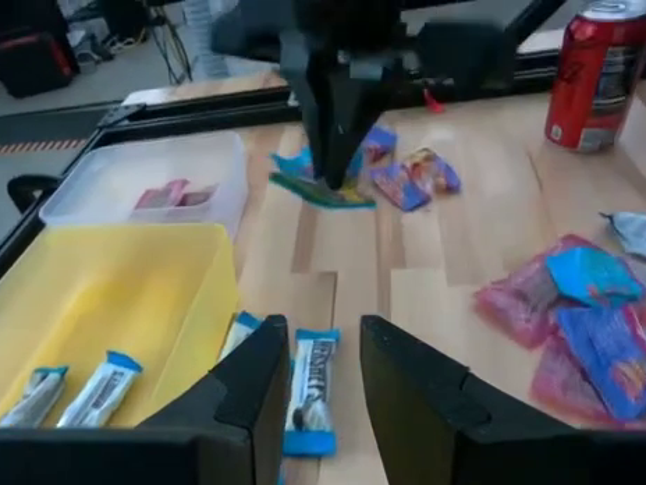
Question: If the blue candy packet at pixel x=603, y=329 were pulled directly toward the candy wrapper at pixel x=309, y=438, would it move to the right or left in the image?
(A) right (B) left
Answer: B

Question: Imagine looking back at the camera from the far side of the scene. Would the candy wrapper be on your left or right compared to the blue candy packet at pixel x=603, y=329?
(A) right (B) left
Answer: A

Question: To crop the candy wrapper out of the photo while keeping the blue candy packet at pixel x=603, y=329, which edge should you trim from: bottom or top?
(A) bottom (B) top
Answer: A

